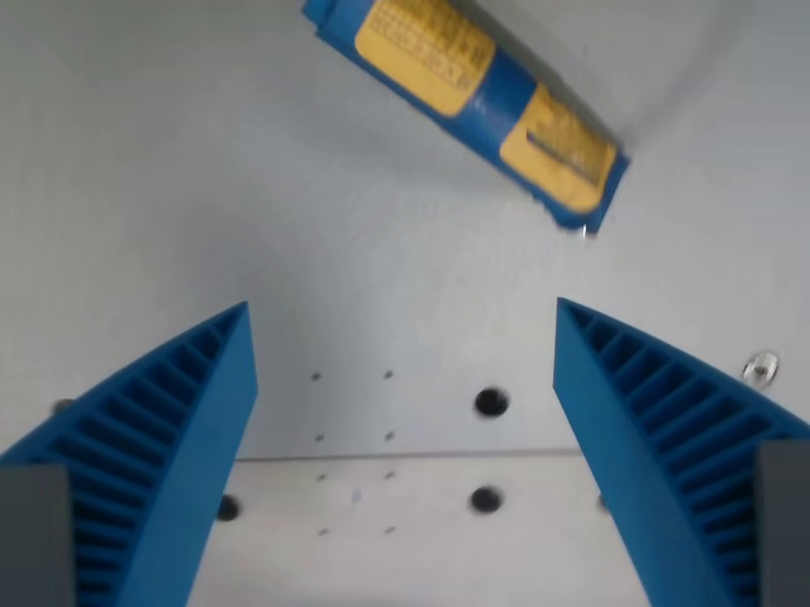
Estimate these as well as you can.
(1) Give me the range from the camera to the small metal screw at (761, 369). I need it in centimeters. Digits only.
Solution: 38.1
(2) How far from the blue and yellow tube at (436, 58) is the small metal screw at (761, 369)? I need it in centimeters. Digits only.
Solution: 22.4
